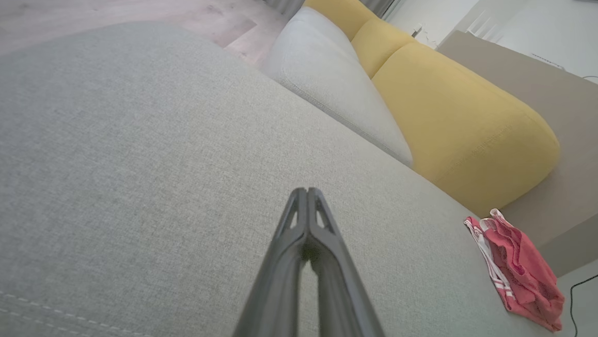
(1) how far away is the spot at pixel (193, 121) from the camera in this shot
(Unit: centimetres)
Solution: ~28 cm
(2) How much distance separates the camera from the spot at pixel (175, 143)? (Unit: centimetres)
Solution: ~24 cm
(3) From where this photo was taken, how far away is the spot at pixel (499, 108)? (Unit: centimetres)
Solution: ~75 cm
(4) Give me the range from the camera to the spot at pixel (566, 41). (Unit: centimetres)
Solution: ~123 cm
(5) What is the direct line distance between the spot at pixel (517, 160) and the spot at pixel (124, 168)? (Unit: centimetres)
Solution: ~96 cm
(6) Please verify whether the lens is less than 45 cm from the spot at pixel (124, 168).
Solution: yes
